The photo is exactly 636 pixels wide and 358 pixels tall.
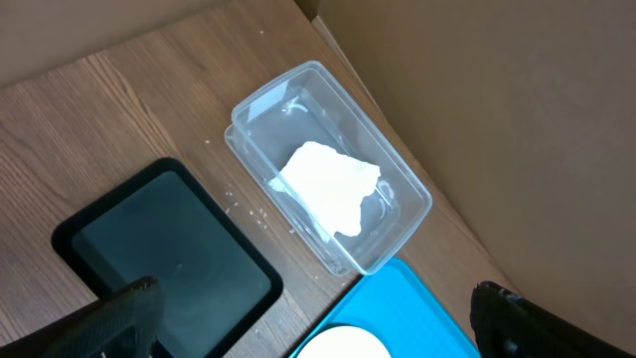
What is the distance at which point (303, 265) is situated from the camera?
542mm

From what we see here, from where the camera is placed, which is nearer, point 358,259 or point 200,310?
point 200,310

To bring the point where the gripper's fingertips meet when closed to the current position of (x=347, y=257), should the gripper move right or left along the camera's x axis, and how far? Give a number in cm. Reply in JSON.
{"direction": "right", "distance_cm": 4.0}

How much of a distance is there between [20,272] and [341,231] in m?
0.442

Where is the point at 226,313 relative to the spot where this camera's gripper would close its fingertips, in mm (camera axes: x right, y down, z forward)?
(-138, 164, 379)

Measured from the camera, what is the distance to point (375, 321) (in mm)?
558

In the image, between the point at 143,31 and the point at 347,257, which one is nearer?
the point at 347,257

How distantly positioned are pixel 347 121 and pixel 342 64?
0.182 m

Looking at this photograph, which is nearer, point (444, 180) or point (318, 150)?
point (318, 150)

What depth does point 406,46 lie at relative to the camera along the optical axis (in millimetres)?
573

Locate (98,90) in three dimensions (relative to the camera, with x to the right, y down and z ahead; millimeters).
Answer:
(-345, -138, 498)

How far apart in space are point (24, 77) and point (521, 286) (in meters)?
0.952

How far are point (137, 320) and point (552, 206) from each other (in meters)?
0.610

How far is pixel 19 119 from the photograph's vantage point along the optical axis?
451 millimetres

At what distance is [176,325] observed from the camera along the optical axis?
1.470 feet

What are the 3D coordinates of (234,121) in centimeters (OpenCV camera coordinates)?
(-12.4, -8.3, 46.3)

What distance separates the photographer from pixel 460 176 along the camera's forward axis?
637 millimetres

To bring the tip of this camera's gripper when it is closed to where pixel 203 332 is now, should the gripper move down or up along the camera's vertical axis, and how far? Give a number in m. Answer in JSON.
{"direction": "down", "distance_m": 0.184}

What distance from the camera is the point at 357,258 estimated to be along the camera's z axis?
0.575 metres

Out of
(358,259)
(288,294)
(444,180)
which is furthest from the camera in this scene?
(444,180)

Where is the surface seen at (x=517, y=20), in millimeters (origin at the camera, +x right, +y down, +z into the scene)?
(262, -212, 425)

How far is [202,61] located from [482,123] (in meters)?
0.498

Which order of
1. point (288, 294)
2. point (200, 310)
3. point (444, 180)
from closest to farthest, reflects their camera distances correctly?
point (200, 310), point (288, 294), point (444, 180)

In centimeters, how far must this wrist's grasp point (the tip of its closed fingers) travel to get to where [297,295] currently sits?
45.8

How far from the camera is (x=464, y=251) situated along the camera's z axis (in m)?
0.670

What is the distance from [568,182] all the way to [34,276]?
75.3 cm

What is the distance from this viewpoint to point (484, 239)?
675mm
